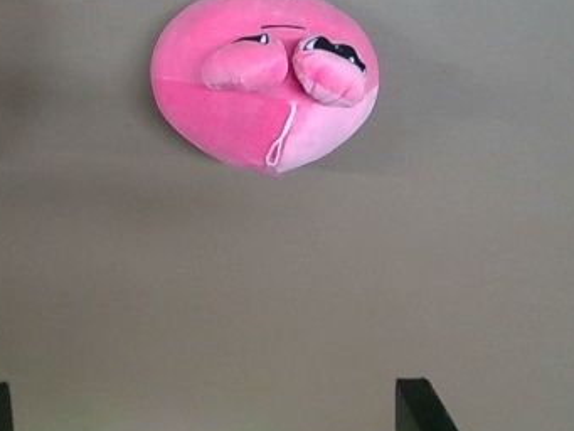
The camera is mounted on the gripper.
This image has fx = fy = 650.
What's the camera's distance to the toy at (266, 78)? That's 42.2 cm.
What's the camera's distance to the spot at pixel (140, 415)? That's 72.4 cm.
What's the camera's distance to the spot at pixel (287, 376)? That's 71.6 cm.
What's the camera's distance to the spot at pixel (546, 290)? That's 69.7 cm.
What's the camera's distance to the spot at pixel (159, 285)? That's 67.4 cm.
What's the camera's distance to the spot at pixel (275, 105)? That's 46.6 cm.
